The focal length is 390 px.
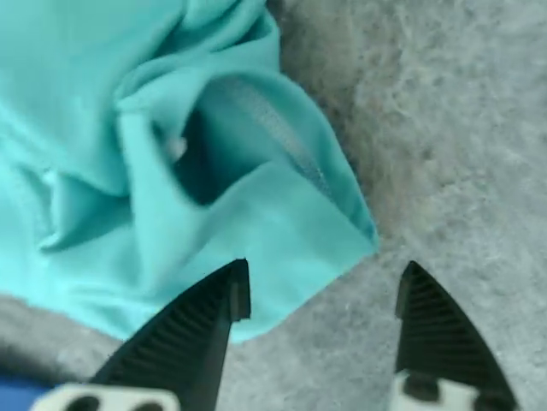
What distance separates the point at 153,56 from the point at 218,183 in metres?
0.045

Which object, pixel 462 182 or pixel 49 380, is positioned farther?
pixel 49 380

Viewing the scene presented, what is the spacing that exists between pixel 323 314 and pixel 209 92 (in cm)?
10.0

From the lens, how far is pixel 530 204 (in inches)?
5.65

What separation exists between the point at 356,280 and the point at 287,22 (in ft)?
0.323

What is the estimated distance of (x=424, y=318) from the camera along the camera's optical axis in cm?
10.1

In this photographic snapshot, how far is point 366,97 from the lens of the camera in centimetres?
12.8

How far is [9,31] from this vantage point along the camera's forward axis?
0.116m

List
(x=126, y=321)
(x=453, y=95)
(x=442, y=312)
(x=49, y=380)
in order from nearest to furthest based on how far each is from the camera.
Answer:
1. (x=442, y=312)
2. (x=453, y=95)
3. (x=126, y=321)
4. (x=49, y=380)

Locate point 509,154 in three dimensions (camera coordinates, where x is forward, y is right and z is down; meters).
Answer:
(0.136, 0.084, -0.018)

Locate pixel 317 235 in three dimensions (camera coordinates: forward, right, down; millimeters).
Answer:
(138, 16, 11)

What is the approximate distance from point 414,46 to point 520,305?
11.6 centimetres

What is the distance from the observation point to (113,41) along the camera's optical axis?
4.60 inches

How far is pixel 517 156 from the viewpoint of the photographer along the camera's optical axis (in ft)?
0.447

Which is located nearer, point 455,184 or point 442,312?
point 442,312

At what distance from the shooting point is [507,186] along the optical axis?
0.141 m

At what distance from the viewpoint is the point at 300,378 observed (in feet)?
0.580
